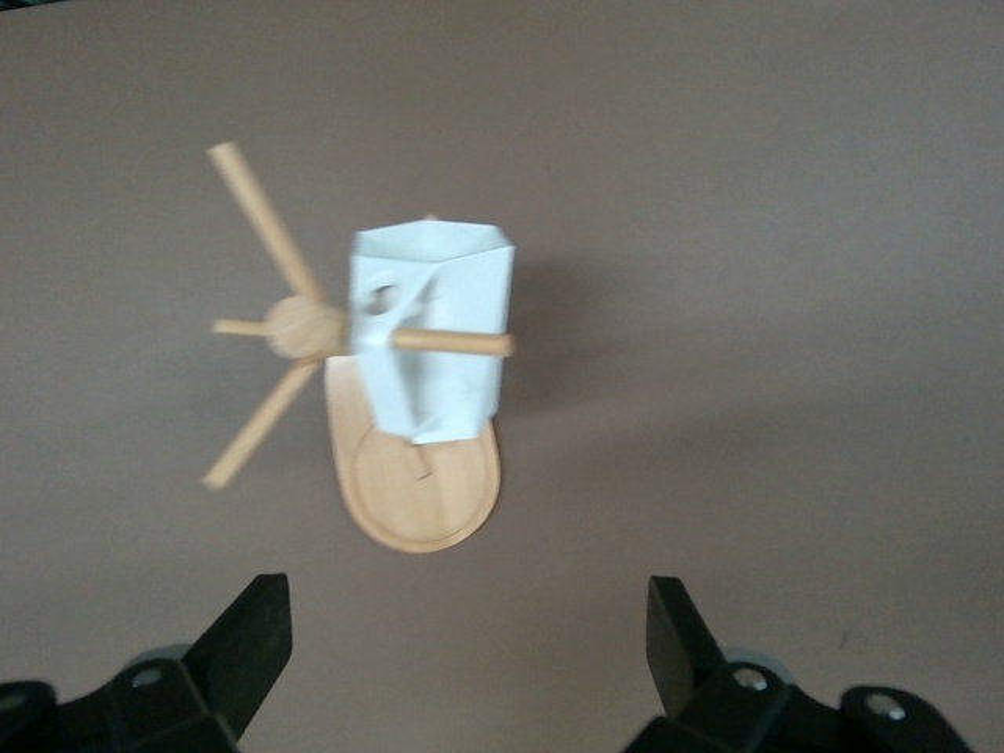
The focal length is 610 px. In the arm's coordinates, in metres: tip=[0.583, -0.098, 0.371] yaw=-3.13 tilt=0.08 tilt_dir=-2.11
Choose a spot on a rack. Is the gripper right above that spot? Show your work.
Rack: pixel (419, 499)
Where the gripper would land: (477, 448)
Error right in the image ≈ -0.052 m
Error up in the image ≈ -0.043 m
Image right, in the arm's axes = (cos(yaw), sin(yaw)) = (cos(-3.13), sin(-3.13)) = (-1.000, -0.012)
Image up, in the arm's axes = (-sin(yaw), cos(yaw)) = (0.012, -1.000)
Move = error right × image right + error up × image up = -0.052 × (-1.000, -0.012) + (-0.043) × (0.012, -1.000) = (0.051, 0.044) m
New position = tip + move = (0.583, -0.098) + (0.051, 0.044) = (0.634, -0.054) m
Distance to move = √(0.051² + 0.044²) = 0.067 m
Lined up (within 0.02 m)? 0.067 ≥ 0.02, so no
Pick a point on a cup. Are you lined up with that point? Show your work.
Cup: pixel (446, 283)
Where the gripper would land: (477, 448)
Error right in the image ≈ -0.009 m
Error up in the image ≈ 0.105 m
Image right, in the arm's axes = (cos(yaw), sin(yaw)) = (cos(-3.13), sin(-3.13)) = (-1.000, -0.012)
Image up, in the arm's axes = (-sin(yaw), cos(yaw)) = (0.012, -1.000)
Move = error right × image right + error up × image up = -0.009 × (-1.000, -0.012) + 0.105 × (0.012, -1.000) = (0.010, -0.105) m
New position = tip + move = (0.583, -0.098) + (0.010, -0.105) = (0.593, -0.203) m
Distance to move = √(0.010² + (-0.105)²) = 0.105 m
Lined up (within 0.02 m)? 0.105 ≥ 0.02, so no
